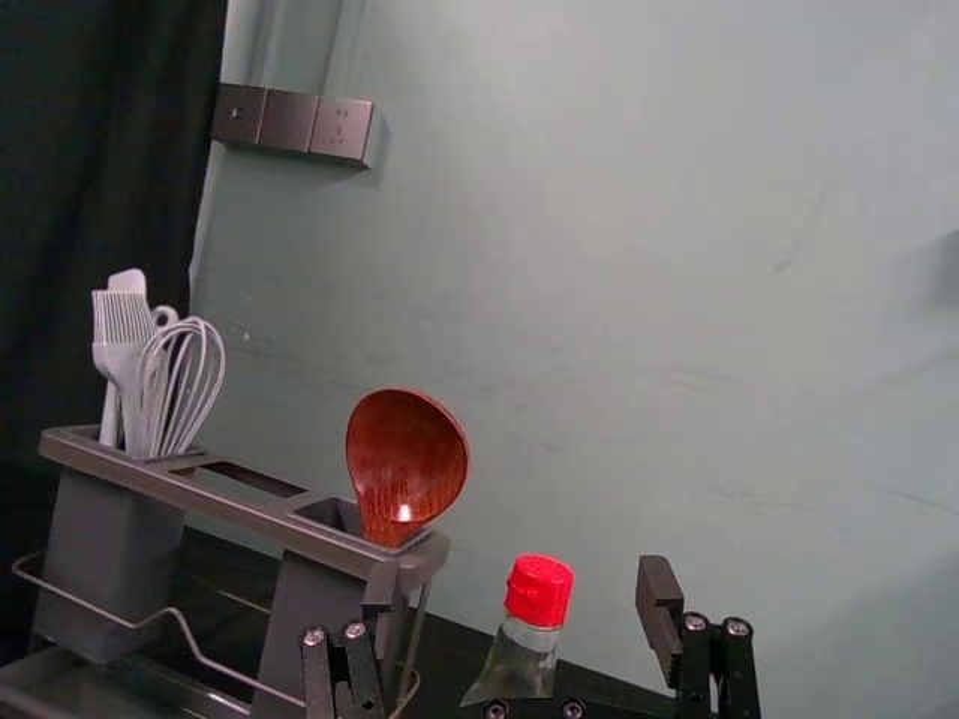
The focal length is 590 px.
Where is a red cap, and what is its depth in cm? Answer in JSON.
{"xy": [541, 583], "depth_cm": 25.9}
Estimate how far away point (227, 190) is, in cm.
95.5
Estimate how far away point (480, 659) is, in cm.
49.8
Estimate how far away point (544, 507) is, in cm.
83.8
